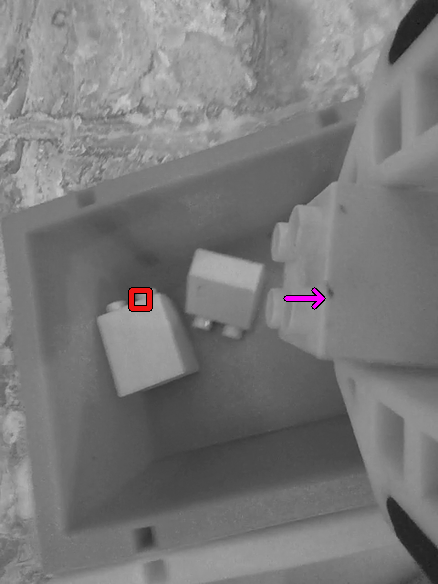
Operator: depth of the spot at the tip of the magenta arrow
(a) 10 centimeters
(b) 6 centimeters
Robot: (b) 6 centimeters
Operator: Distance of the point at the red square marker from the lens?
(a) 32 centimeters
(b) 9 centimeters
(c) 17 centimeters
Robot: (c) 17 centimeters
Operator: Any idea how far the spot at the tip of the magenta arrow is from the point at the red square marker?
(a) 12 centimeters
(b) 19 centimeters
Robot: (a) 12 centimeters
